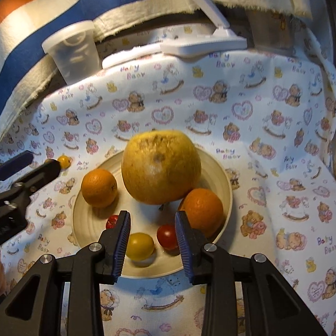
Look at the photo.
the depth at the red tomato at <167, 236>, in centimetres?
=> 14.7 centimeters
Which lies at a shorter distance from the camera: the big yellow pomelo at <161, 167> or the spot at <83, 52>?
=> The big yellow pomelo at <161, 167>
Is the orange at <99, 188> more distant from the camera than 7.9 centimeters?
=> Yes
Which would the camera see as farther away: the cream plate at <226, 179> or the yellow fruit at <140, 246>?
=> The cream plate
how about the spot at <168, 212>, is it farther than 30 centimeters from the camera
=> No
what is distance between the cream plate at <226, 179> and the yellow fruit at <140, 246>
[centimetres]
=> 11.8 centimeters
